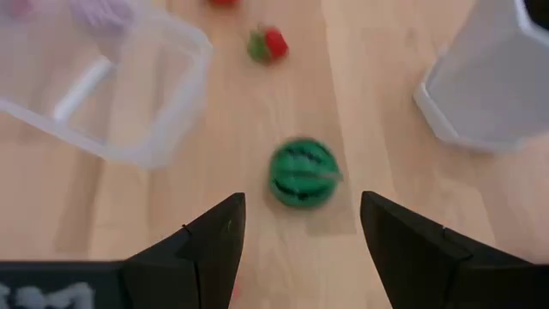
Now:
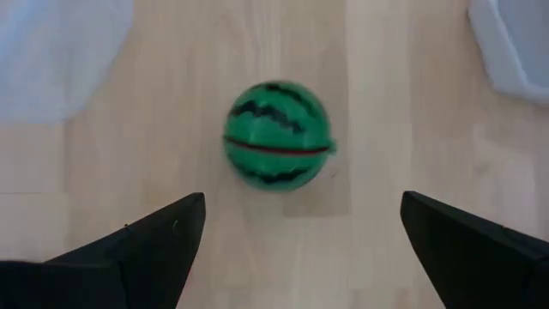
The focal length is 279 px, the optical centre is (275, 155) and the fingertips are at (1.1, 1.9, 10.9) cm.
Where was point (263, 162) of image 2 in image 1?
[299, 183]
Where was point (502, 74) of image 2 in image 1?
[442, 132]
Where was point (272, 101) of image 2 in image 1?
[302, 146]
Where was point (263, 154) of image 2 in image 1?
[299, 177]
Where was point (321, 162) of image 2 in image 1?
[334, 186]
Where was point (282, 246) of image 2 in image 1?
[309, 260]
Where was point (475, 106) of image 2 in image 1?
[430, 154]
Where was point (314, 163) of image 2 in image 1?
[329, 184]
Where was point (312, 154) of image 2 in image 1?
[329, 177]
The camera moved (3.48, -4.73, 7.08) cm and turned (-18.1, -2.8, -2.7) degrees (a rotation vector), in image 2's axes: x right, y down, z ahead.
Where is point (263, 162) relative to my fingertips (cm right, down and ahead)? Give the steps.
Match in image 1: (299, 183)
Lens distortion: small
Without the rotation = (299, 183) rotated by (18.1, 2.8, 2.7) degrees = (314, 95)
Disparity in y = 95 - 162 = -67 px
Pixels from centre = 95 - 155 = -60 px
Depth = (focal length * move down - pixels from centre * move ahead) / disparity = (279 * (-4.73) - (-60) * 7.08) / (-67) = (-1319.67 - (-424.8)) / (-67) = -894.87 / (-67) = 13.4 cm
Right of the camera = (x - centre x) * depth / focal length = (263 - 275) * 13.4 / 279 = -0.6 cm
Down from the camera = (y - centre y) * depth / focal length = (162 - 155) * 13.4 / 279 = 0.3 cm
From the fingertips = (right, down, depth) - fingertips = (-0.6, 0.3, 13.4) - (1.1, 1.9, 10.9) = (-1.7, -1.6, 2.5) cm
Between the fingers? no
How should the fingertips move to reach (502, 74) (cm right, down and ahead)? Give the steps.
Match in image 1: (442, 132)
Lens distortion: small
Without the rotation = (442, 132) rotated by (18.1, 2.8, 2.7) degrees = (478, 45)
Disparity in y = 45 - 74 = -29 px
Pixels from centre = 45 - 155 = -110 px
Depth = (focal length * move down - pixels from centre * move ahead) / disparity = (279 * (-4.73) - (-110) * 7.08) / (-29) = (-1319.67 - (-778.8)) / (-29) = -540.87 / (-29) = 18.7 cm
Right of the camera: about 15.4 cm
Down from the camera: about -5.5 cm
From the fingertips = (right, down, depth) - fingertips = (15.4, -5.5, 18.7) - (1.1, 1.9, 10.9) = (14.3, -7.4, 7.8) cm
Between the fingers? no
